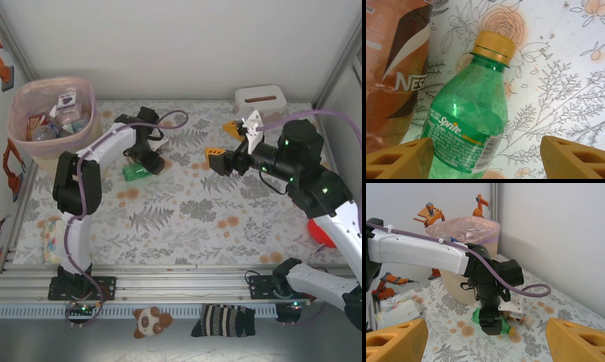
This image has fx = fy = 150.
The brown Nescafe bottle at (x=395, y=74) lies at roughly 9.5 cm from the camera.
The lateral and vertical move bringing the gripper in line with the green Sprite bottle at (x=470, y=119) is 1.0 cm left and 1.6 cm up.
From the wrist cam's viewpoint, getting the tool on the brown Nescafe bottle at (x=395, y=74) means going up.
